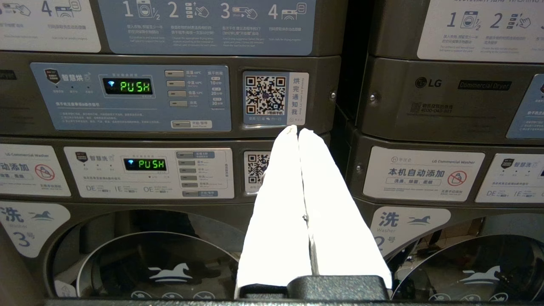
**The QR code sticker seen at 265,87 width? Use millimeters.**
I'd estimate 63 millimeters.

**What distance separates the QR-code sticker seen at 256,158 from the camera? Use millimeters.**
Estimated at 488 millimeters.

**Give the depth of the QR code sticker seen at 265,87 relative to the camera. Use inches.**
Somewhere near 16.9 inches.

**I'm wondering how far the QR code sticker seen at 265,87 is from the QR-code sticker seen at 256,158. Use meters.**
Straight line: 0.125 meters.

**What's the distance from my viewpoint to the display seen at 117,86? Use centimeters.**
That's 41.3 centimeters.

